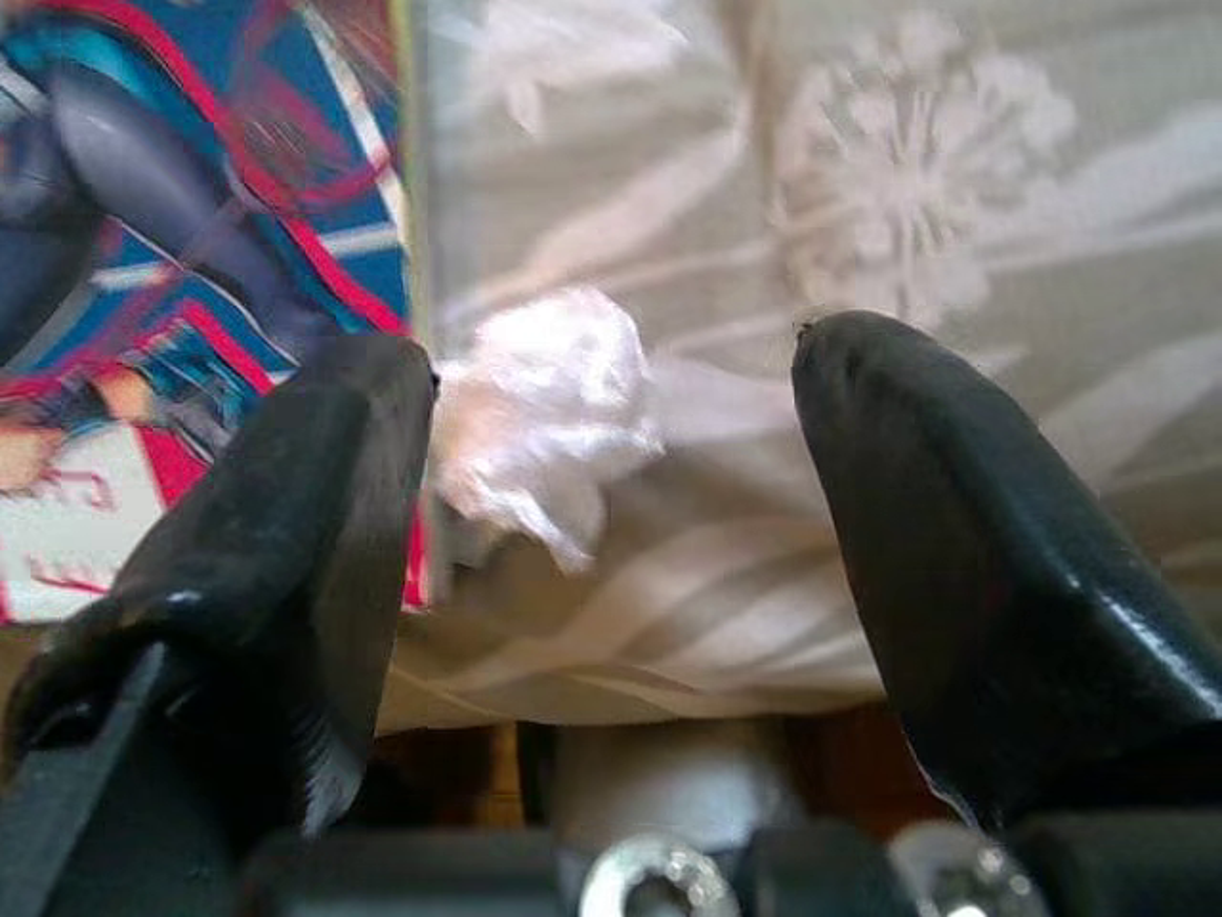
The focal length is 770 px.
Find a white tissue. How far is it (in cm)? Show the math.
Location: (545, 411)
Opposite edges: (480, 520), (617, 306)
Apparent span = sqrt((617 - 480)^2 + (520 - 306)^2) = 254 px
Actual span ≈ 4.9 cm
Distance from the camera = focal length * actual span / apparent span = 770 * 4.9 / 254 = 14.9 cm
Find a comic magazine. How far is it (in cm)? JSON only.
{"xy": [201, 195], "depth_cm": 14.8}
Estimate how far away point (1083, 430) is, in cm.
14.2
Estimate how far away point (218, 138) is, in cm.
14.8
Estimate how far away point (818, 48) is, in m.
0.148
